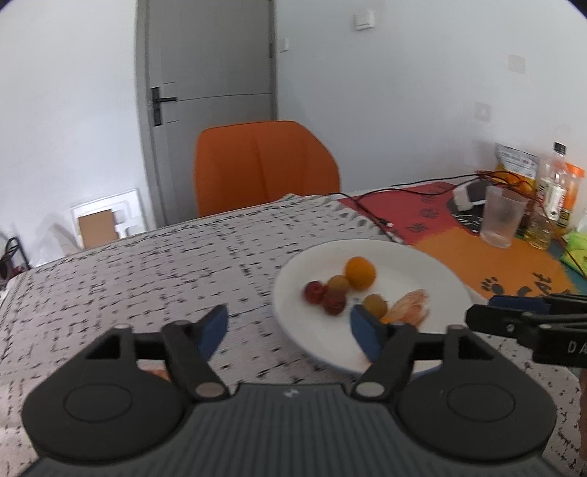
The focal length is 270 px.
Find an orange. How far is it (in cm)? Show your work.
Position in the image: (359, 270)
Opposite edges: (352, 258), (368, 287)
Size in the image = sqrt((368 - 352)^2 + (287 - 258)^2) = 33 px
Actual size: about 3.7 cm
Distance from the camera = focal length * actual size / size in the image = 270 * 3.7 / 33 = 30.3 cm
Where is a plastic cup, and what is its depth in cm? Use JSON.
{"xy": [504, 206], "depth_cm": 36.9}
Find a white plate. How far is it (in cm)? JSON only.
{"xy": [404, 269], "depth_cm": 31.4}
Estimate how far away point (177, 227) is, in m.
0.472
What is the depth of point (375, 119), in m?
0.998
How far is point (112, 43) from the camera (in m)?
0.965
